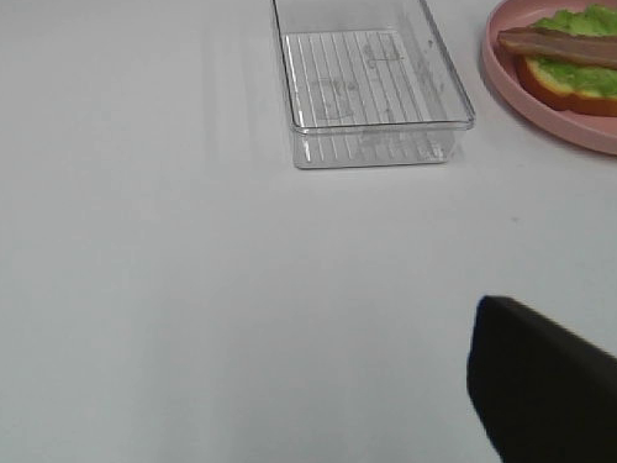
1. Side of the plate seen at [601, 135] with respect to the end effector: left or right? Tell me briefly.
Measured against the claw, the plate seen at [601, 135] lies right.
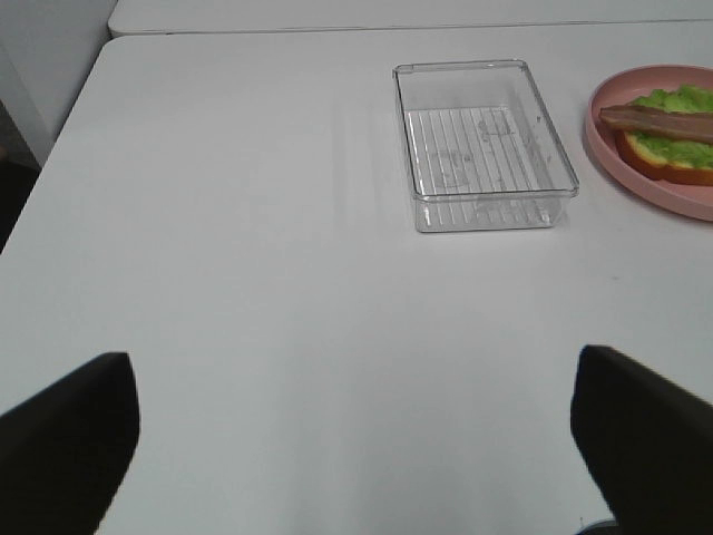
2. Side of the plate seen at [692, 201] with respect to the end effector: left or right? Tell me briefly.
Measured against the claw, the plate seen at [692, 201] lies right.
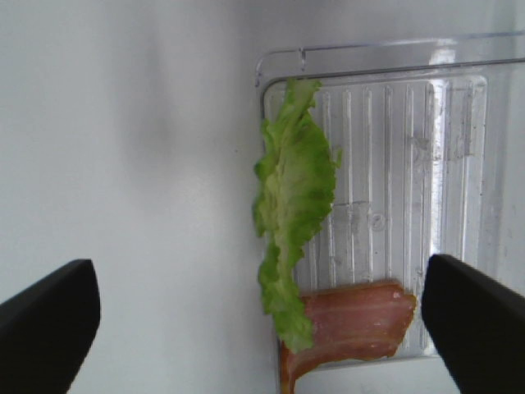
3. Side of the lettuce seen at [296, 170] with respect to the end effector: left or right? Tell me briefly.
Measured against the claw, the lettuce seen at [296, 170] lies right.
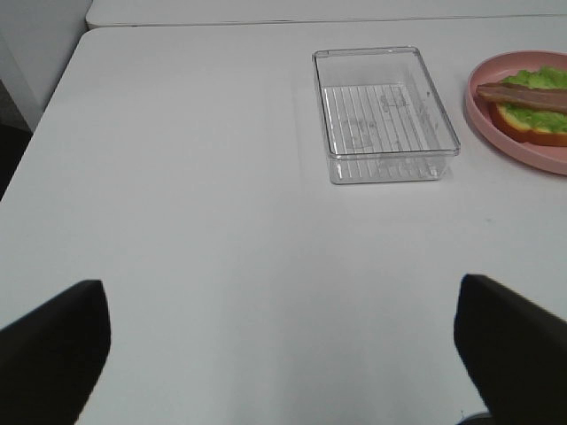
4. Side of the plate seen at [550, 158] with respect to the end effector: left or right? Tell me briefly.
Measured against the claw, the plate seen at [550, 158] lies right.
